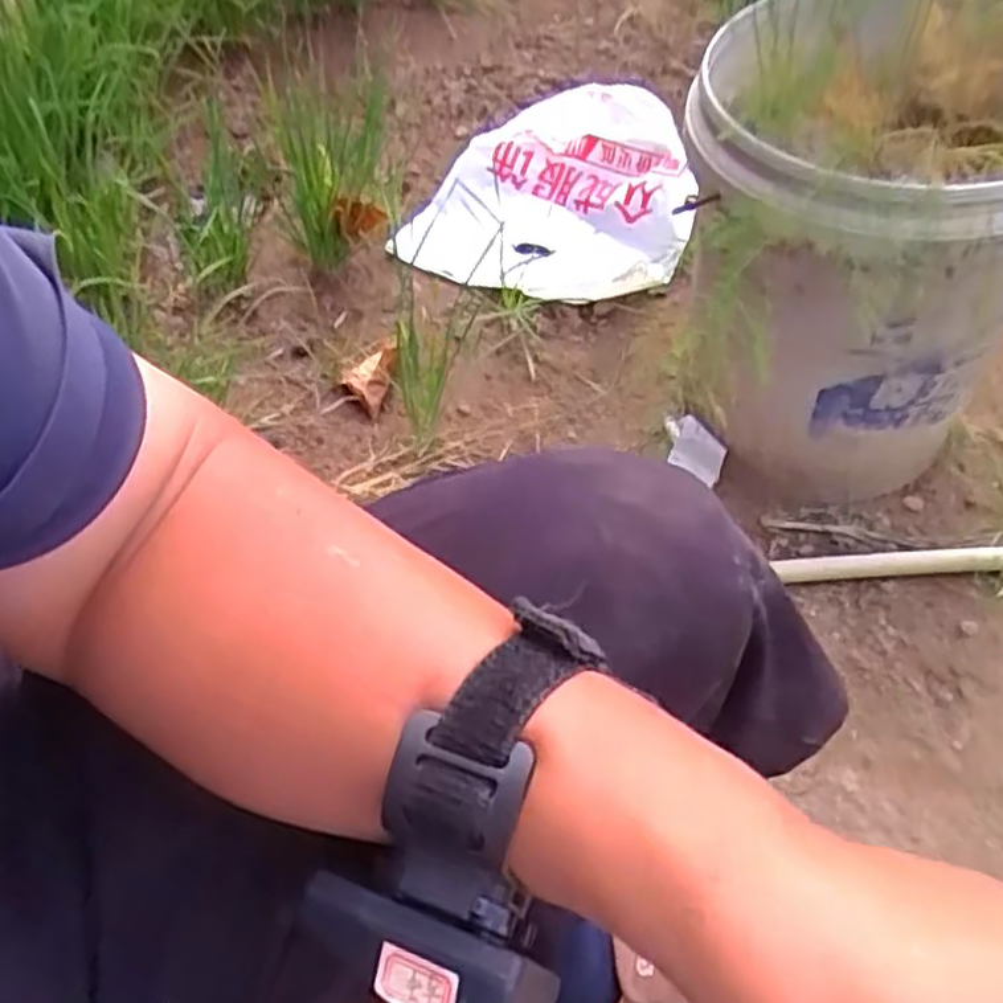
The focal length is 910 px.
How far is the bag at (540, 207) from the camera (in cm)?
118.1
